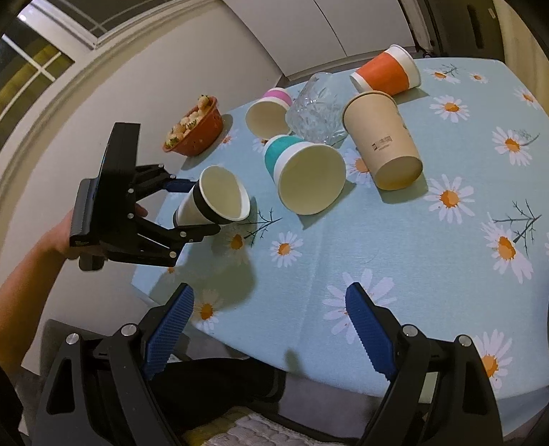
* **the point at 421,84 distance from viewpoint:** 231 mm
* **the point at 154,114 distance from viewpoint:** 698 mm
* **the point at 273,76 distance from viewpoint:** 1355 mm
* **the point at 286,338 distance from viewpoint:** 185 mm
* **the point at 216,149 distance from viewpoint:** 460 mm
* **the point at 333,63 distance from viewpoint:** 1202 mm
